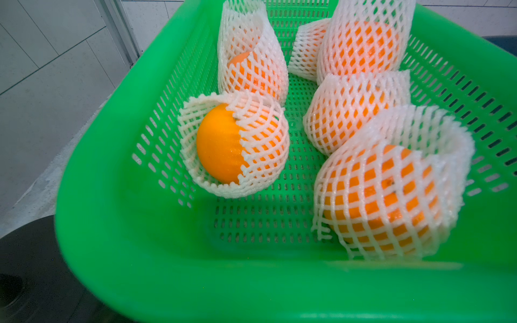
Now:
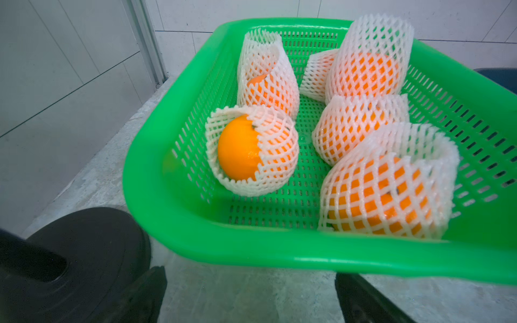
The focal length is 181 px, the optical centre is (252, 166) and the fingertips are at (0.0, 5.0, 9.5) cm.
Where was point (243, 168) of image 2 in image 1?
[226, 168]
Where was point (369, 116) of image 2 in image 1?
[367, 98]
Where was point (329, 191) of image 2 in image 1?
[324, 189]
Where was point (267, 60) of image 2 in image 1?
[250, 35]
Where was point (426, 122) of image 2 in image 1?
[429, 101]
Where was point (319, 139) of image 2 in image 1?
[311, 126]
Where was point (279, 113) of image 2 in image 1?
[265, 99]
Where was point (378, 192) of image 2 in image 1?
[381, 192]
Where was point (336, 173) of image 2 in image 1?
[332, 167]
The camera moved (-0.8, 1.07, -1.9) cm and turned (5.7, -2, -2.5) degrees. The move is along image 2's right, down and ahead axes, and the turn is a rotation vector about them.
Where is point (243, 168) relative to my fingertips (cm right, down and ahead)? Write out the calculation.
In image 1: (226, 168)
Lens distortion: small
With the camera's turn undone = (226, 168) rotated by (-5.7, 2, 2.5) degrees = (232, 185)
Shift in y = 185 - 168 = 17 px
Pixels from centre = 185 - 166 = 19 px
Depth = (focal length · move down - pixels from centre · move ahead) / shift = (181 · 1.07 - 19 · (-1.9)) / 17 = (193.67 - (-36.1)) / 17 = 229.77 / 17 = 13.5 cm
Right of the camera = (x - centre x) · depth / focal length = (243 - 252) · 13.5 / 181 = -0.7 cm
Down from the camera = (y - centre y) · depth / focal length = (168 - 166) · 13.5 / 181 = 0.1 cm
From the fingertips = (right, down, depth) - fingertips = (-0.7, 0.1, 13.5) - (0.0, 5.0, 9.5) = (-0.7, -4.9, 4.0) cm
Would closing now pinch that exact spot? no
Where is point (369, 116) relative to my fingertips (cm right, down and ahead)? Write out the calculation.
In image 1: (367, 98)
Lens distortion: small
With the camera's turn undone = (367, 98) rotated by (-5.7, 2, 2.5) degrees = (375, 122)
Shift in x = 375 - 369 = 6 px, too small to triangulate
Depth ≈ 16.1 cm
Right of the camera = (x - centre x) · depth / focal length = (369 - 252) · 16.1 / 181 = 10.4 cm
Down from the camera = (y - centre y) · depth / focal length = (116 - 166) · 16.1 / 181 = -4.4 cm
From the fingertips = (right, down, depth) - fingertips = (10.4, -4.4, 16.1) - (0.0, 5.0, 9.5) = (10.4, -9.4, 6.6) cm
Would closing now pinch that exact spot? no
